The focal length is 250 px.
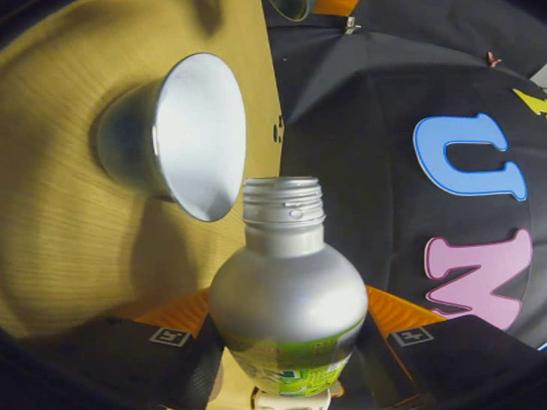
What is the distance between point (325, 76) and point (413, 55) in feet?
1.126

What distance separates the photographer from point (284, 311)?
0.076 m

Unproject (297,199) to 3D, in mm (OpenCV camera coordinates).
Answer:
(9, -2, 86)

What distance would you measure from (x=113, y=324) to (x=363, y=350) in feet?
0.360

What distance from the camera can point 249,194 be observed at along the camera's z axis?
3.54 inches

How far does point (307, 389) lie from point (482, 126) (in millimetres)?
836

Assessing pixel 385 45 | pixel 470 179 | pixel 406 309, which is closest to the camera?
pixel 406 309

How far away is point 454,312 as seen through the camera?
35.7 cm

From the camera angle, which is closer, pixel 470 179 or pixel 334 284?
pixel 334 284

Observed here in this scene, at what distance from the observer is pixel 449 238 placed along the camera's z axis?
1.435ft

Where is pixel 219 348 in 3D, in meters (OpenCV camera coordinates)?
(-0.025, 0.072, 0.091)

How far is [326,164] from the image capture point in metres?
0.679

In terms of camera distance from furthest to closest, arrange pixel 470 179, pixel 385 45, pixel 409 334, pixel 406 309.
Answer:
pixel 385 45
pixel 470 179
pixel 406 309
pixel 409 334

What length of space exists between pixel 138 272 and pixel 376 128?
0.755 meters

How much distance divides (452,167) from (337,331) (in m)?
0.631

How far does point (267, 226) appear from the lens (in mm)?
87

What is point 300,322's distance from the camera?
7.5 cm

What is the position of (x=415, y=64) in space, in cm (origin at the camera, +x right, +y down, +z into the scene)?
(47.5, -54.8, 60.7)

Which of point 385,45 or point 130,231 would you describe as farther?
point 385,45

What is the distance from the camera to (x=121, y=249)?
9.3 centimetres

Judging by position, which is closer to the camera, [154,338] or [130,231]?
[154,338]

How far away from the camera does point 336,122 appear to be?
72.6 centimetres

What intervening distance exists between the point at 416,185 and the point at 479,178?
185 millimetres
